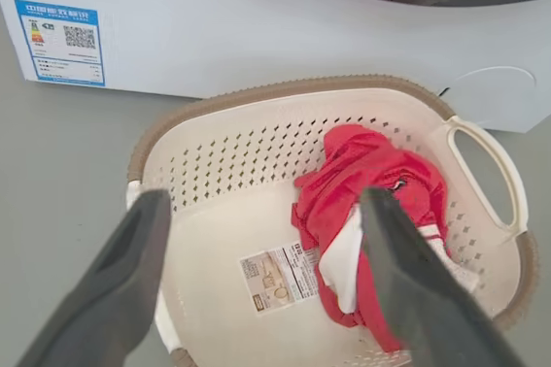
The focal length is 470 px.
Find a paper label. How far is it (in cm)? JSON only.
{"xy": [281, 283], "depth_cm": 44.8}
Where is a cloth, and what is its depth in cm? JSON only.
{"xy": [367, 163], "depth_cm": 41.0}
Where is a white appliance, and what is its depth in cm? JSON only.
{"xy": [152, 6], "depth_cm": 39.3}
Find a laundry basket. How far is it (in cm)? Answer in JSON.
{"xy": [281, 365], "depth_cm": 40.8}
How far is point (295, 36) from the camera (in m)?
0.43
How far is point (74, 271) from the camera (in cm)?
41.8
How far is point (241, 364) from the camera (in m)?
0.40
